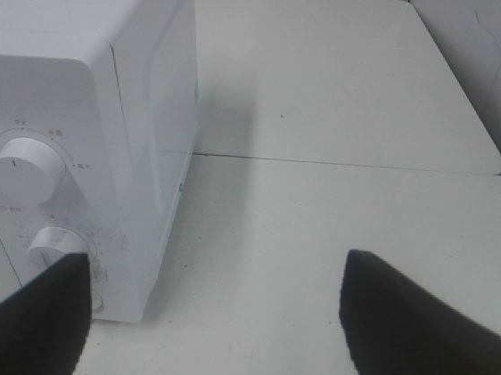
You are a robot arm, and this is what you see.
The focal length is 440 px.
which way does the round button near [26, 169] move in the image to get to the microwave near [64, 85], up or down?
Answer:
up
Which lateral direction should the end effector move to line up with the round button?
Answer:
left
From the camera's viewpoint, is the gripper to the left of the microwave near [64, 85]? (Y/N)
Answer:
N
